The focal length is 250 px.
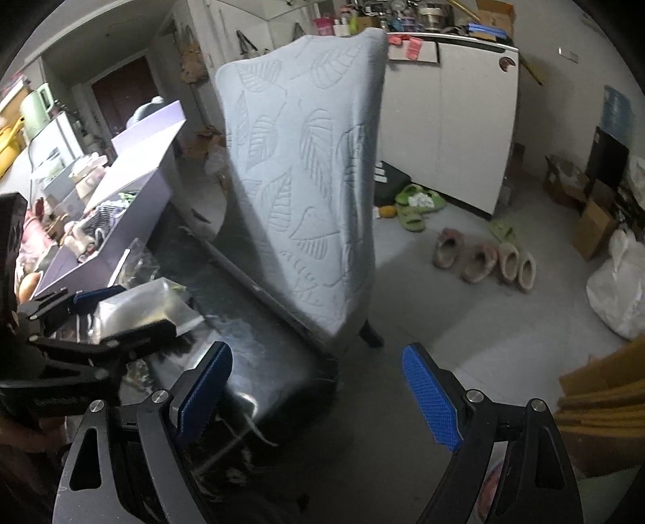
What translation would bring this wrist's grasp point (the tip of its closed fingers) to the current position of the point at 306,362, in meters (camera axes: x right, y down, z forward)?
(-0.008, 0.019, 0.020)

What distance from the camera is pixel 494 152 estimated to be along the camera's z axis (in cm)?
89.1

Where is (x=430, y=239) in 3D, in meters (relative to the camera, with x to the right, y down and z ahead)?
(0.584, -0.186, 1.184)

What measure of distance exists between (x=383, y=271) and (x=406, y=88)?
0.99 meters

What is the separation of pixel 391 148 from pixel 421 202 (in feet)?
1.28

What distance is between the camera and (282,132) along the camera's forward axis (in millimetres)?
407

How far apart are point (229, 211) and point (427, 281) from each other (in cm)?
86.5

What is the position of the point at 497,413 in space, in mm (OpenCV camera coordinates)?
(60, 46, 57)

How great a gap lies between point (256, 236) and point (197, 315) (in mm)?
394

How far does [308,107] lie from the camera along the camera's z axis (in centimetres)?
34.9

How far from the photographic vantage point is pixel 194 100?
7.348 ft

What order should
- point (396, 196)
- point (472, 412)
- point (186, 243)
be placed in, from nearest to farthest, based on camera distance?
point (472, 412) < point (186, 243) < point (396, 196)

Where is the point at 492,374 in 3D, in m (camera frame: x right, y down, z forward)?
(0.663, 0.375, 0.714)

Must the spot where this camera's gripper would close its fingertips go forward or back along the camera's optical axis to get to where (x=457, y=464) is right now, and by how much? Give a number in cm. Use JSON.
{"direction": "back", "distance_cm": 8.7}

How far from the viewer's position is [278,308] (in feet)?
0.61

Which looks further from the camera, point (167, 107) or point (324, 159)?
point (167, 107)

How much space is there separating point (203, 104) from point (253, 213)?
2.36m

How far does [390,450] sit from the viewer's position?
2.146 ft

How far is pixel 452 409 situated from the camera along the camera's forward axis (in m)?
0.07

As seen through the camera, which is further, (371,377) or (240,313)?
(371,377)

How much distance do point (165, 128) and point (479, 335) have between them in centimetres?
123.9

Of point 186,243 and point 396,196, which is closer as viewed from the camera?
point 186,243

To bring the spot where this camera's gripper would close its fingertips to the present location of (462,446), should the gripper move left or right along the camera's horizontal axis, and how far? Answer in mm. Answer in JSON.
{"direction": "right", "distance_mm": 40}

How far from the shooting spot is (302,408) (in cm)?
13.5

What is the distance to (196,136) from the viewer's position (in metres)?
2.13

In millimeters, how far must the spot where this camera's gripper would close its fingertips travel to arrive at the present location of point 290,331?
41

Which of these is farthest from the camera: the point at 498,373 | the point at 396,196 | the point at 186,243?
the point at 396,196
